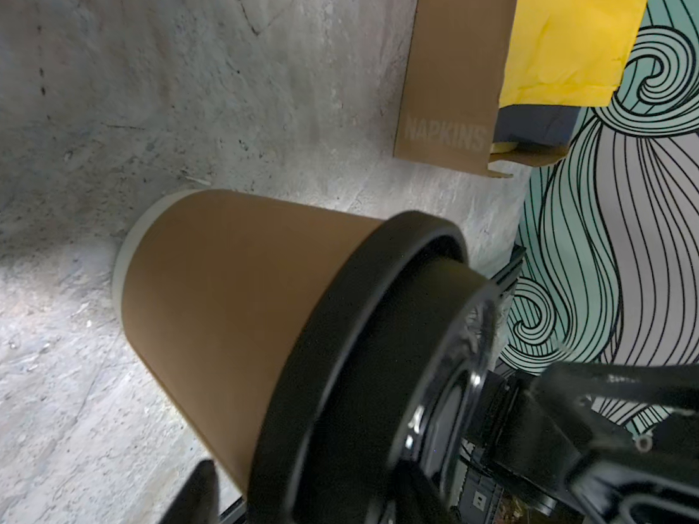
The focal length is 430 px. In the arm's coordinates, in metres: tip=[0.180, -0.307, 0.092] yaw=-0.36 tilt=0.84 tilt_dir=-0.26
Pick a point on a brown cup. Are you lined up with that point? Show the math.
Brown cup: at (229, 261)
Going straight down, the gripper lands at: (294, 483)
Error right in the image ≈ 0.009 m, after correcting for the viewing angle (in raw pixels, the point is left of the landing spot)
Error up in the image ≈ 0.038 m
Image right, in the arm's axes = (cos(yaw), sin(yaw)) = (cos(-0.36), sin(-0.36)) = (0.936, -0.352)
Image up, in the arm's axes = (-sin(yaw), cos(yaw)) = (0.352, 0.936)
Move = error right × image right + error up × image up = 0.009 × (0.936, -0.352) + 0.038 × (0.352, 0.936) = (0.022, 0.032) m
Target = tip + move = (0.180, -0.307) + (0.022, 0.032) = (0.202, -0.275) m
Length of the move = √(0.022² + 0.032²) = 0.039 m
Lined up (within 0.02 m)? 0.039 ≥ 0.02, so no
